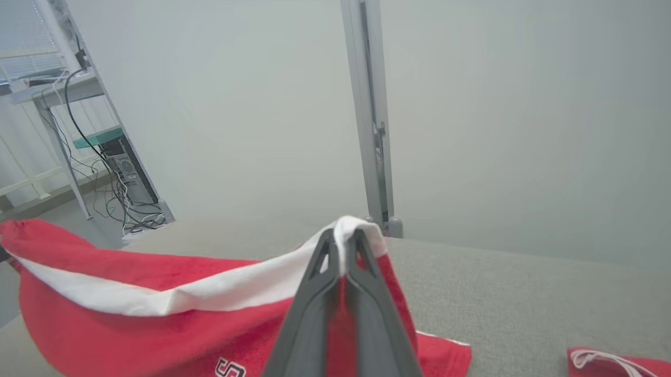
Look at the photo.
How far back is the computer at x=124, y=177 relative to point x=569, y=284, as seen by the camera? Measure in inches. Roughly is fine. About 40 in.
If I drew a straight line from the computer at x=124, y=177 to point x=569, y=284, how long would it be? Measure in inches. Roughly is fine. The distance is about 66 in.
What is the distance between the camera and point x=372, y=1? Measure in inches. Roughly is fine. It's about 21 in away.
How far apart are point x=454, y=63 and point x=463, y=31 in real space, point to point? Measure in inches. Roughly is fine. Best guess: 2 in.
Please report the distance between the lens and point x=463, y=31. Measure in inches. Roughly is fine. It's roughly 19 in from the lens.
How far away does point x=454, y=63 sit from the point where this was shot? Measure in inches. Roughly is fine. Approximately 20 in.
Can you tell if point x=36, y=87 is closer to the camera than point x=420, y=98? nope
